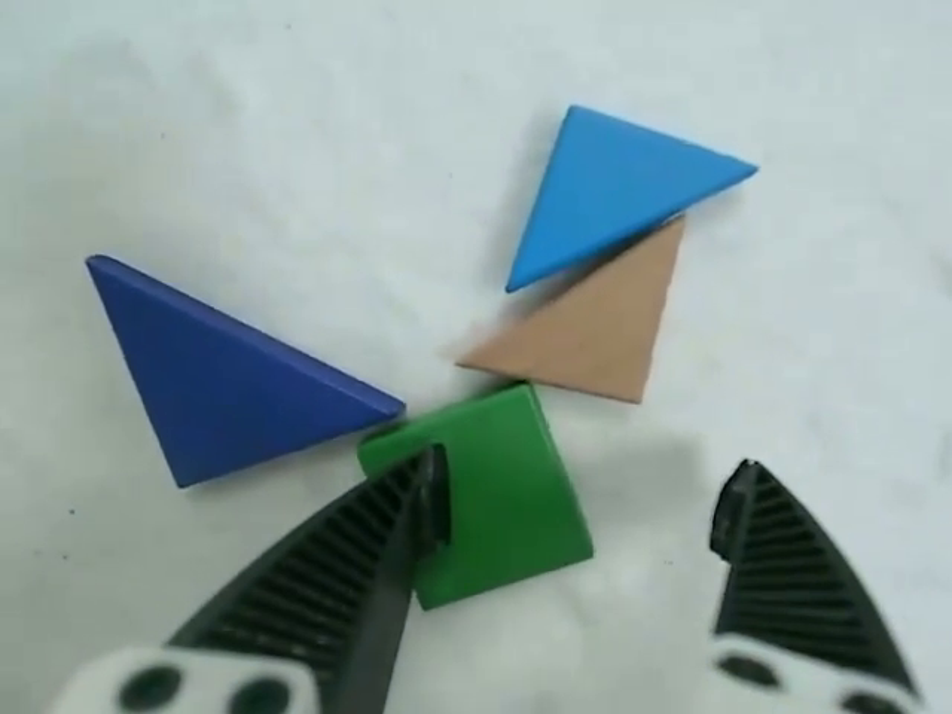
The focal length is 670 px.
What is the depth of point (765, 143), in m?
0.118
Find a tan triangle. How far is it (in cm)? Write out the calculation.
Location: (595, 335)
Edge pixels: (568, 288), (640, 401)
Size in pixels = √((640 - 568)² + (401 - 288)²) = 134 px
Actual size ≈ 2.4 cm
Depth = focal length × actual size / size in pixels = 670 × 2.4 / 134 = 12.0 cm
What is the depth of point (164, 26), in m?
0.128
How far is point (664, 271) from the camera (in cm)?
11.5
